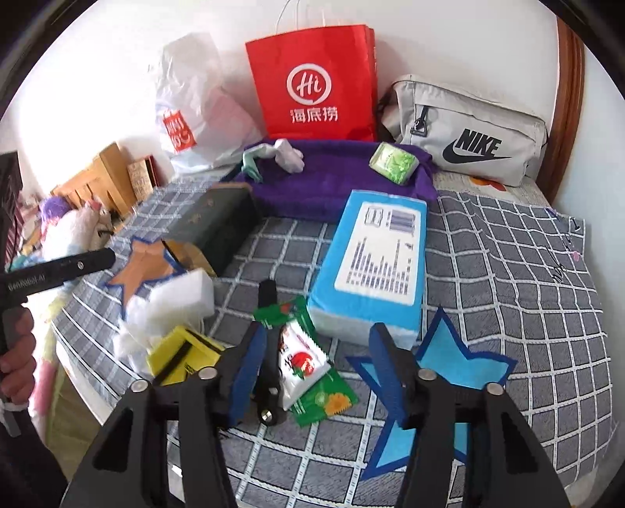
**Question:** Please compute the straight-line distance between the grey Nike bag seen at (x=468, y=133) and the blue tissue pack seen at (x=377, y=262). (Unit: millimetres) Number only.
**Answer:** 342

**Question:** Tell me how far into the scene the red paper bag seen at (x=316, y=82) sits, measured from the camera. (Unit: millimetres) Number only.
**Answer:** 344

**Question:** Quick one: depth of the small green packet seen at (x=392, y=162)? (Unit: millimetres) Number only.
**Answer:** 345

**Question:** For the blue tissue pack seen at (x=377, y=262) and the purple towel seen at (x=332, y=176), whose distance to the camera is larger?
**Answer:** purple towel

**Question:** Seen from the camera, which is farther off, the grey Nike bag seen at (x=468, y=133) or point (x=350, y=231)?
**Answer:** grey Nike bag seen at (x=468, y=133)

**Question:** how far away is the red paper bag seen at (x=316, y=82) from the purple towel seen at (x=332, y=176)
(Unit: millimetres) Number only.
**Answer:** 187

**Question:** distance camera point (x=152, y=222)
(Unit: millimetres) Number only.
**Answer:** 392

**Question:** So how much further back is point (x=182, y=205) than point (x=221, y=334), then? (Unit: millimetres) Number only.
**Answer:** 178

